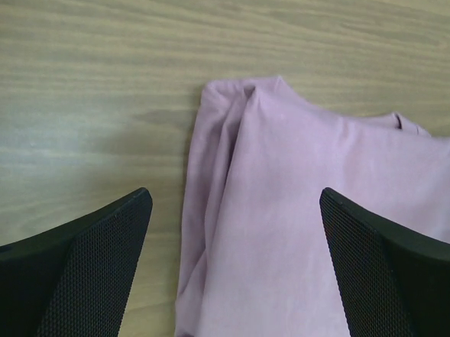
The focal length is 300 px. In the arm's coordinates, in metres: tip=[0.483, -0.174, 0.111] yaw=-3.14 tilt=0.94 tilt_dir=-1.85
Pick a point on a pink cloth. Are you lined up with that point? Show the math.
Pink cloth: at (257, 273)
Spot straight below the gripper: (197, 183)
Error right in the picture ≈ 0.042 m
Error up in the picture ≈ -0.069 m
Picture right, in the arm's axes = (cos(yaw), sin(yaw)) = (cos(-3.14), sin(-3.14)) = (-1.000, -0.002)
Picture up, in the arm's axes = (-sin(yaw), cos(yaw)) = (0.002, -1.000)
Move = error right * picture right + error up * picture up = 0.042 * (-1.000, -0.002) + (-0.069) * (0.002, -1.000) = (-0.042, 0.069) m
Target = tip + move = (0.483, -0.174) + (-0.042, 0.069) = (0.441, -0.105) m
Length of the move = sqrt((-0.042)^2 + 0.069^2) = 0.081 m
Lined up (within 0.02 m)? 0.081 >= 0.02, so no
